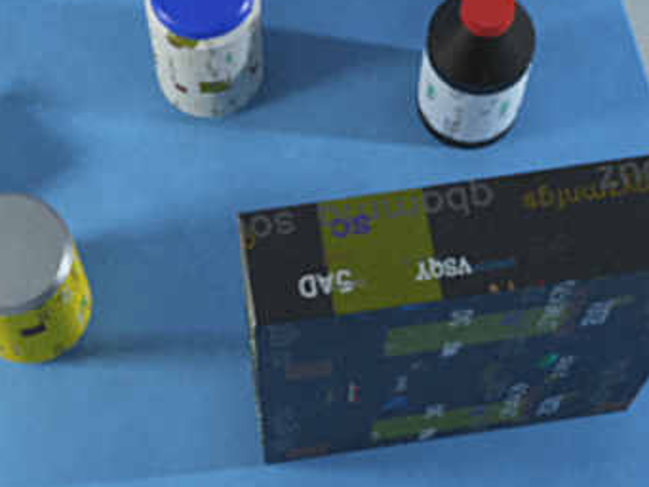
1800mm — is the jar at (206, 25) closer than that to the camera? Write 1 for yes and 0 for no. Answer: 1
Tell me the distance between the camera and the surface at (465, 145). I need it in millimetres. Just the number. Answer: 1177
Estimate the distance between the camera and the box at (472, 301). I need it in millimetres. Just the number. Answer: 855
